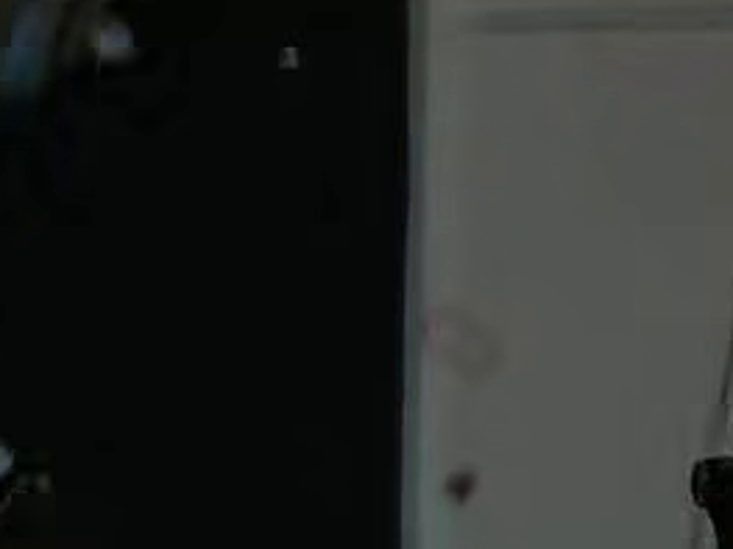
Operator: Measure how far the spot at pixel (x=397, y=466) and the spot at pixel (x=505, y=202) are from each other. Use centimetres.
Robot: 15.9 cm
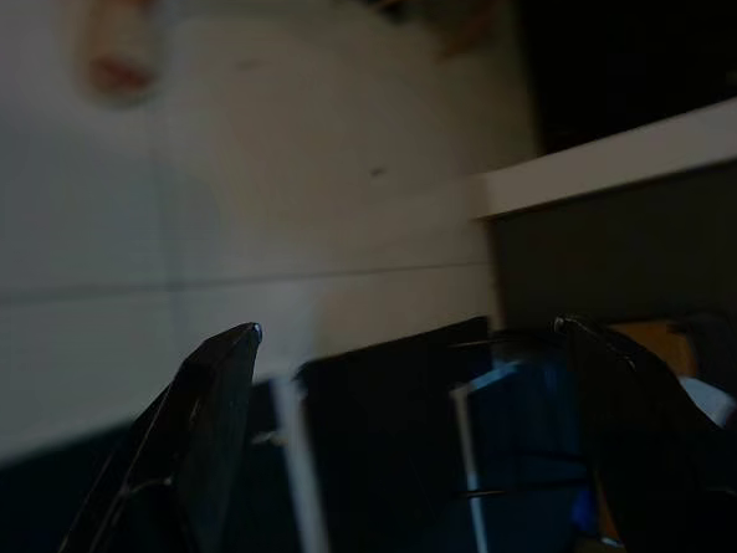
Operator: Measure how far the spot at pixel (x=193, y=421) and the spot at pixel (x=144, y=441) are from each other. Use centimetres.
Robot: 0.7 cm
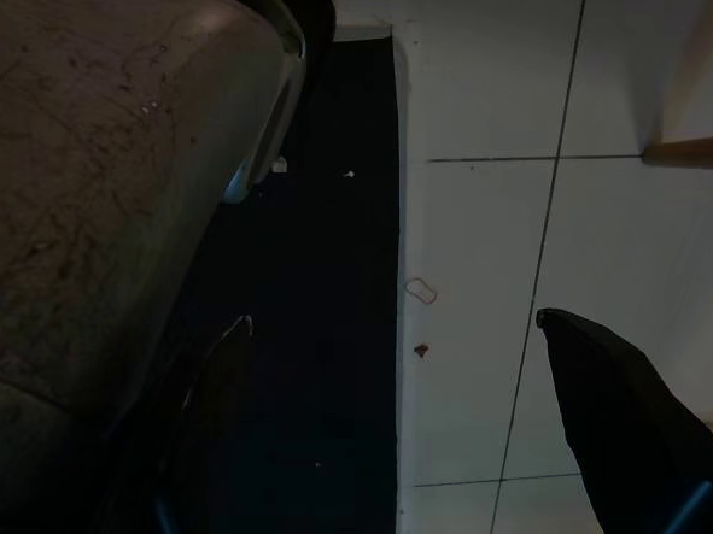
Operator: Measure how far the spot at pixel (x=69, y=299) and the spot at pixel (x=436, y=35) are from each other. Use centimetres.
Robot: 54.8 cm
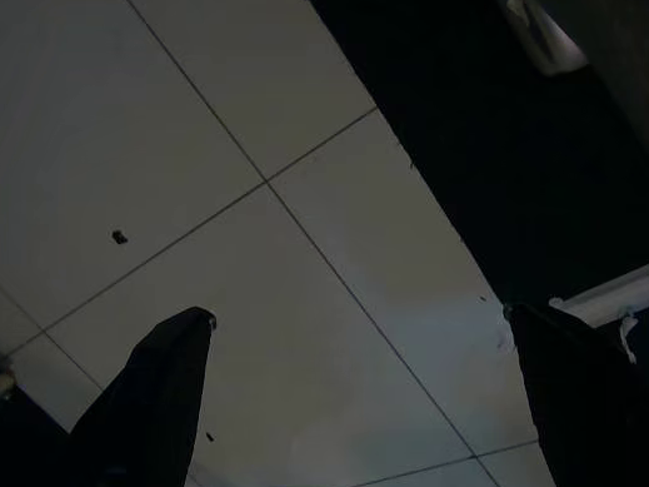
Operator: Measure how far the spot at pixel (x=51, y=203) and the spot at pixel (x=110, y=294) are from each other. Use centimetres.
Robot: 17.8 cm
